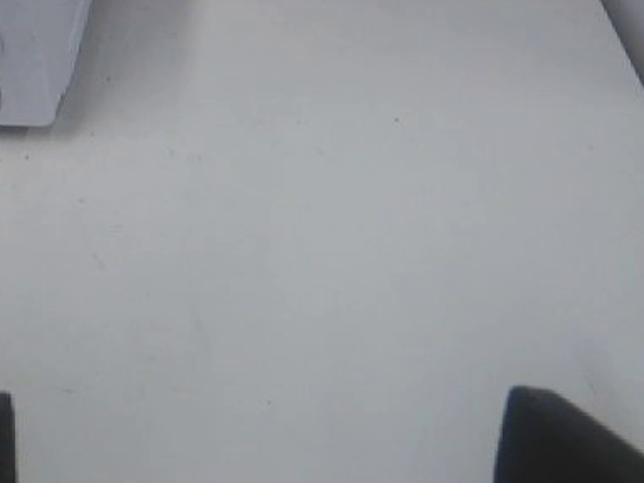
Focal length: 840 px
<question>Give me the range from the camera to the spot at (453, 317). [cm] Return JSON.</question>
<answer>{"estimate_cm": 45.7}</answer>
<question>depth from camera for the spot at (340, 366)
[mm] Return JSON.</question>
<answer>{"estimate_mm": 430}</answer>
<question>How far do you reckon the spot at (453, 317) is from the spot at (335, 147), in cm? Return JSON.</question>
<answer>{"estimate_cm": 14.6}</answer>
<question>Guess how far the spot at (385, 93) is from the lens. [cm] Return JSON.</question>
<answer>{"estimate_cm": 58.5}</answer>
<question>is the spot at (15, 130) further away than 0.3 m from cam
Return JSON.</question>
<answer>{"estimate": true}</answer>
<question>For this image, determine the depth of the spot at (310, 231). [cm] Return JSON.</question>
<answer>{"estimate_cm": 49.1}</answer>
